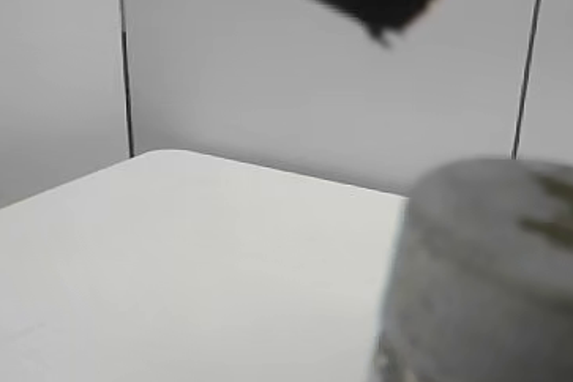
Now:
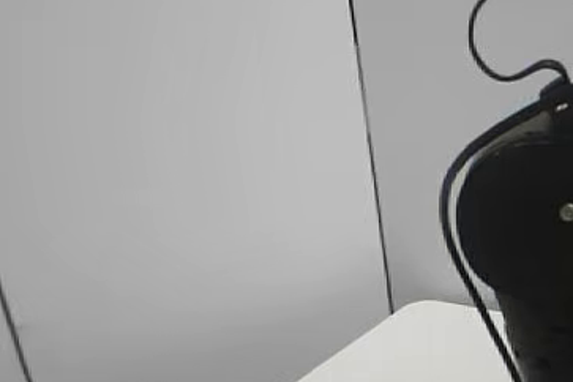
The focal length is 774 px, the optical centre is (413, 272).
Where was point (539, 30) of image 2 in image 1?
out of view
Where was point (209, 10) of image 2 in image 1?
out of view
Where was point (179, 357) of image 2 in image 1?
out of view
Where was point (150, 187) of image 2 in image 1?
out of view
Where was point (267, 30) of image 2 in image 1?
out of view
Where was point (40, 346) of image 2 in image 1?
out of view
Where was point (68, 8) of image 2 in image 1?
out of view
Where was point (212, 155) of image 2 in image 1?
out of view
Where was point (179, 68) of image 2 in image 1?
out of view
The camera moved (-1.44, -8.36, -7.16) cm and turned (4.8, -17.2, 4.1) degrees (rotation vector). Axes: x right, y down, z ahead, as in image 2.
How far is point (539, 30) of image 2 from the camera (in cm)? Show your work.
In image 1: out of view, so can't triangulate
Depth ≈ 70.5 cm
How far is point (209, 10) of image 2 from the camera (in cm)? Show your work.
In image 1: out of view, so can't triangulate
Depth ≈ 68.3 cm
